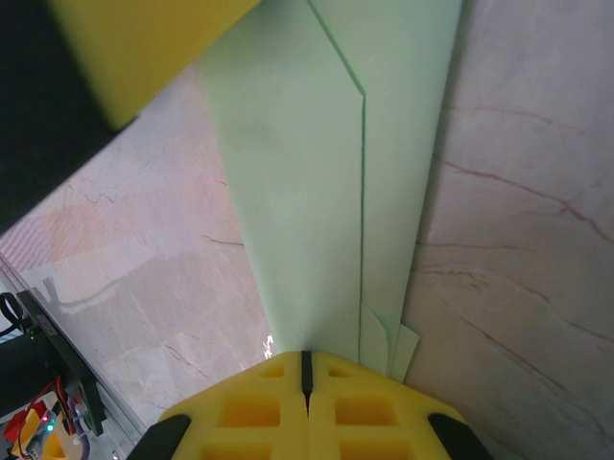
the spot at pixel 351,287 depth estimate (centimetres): 7.6
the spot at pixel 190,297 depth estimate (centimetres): 13.2
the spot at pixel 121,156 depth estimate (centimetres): 13.6
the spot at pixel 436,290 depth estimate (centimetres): 6.5
